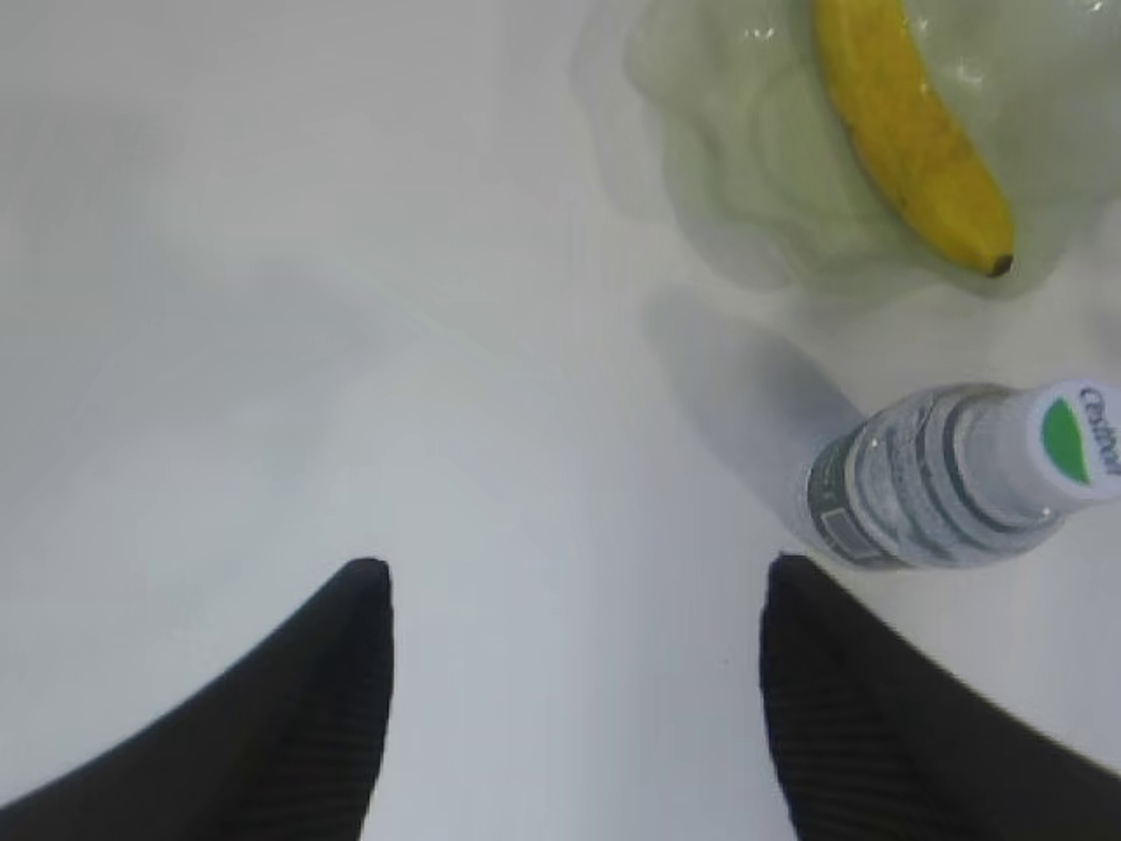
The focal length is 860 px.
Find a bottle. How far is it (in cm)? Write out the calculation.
Location: (958, 477)
Edges: (960, 386), (966, 567)
Size in the image = √((966 - 960)² + (567 - 386)²) = 181 px
Physical size ≈ 5.6 cm
Distance = focal length × physical size / size in the image = 860 × 5.6 / 181 = 26.6 cm
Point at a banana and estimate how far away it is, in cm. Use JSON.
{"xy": [916, 153], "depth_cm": 37.5}
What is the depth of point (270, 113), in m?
0.43
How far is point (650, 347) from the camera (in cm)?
39.8
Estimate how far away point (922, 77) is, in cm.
38.9
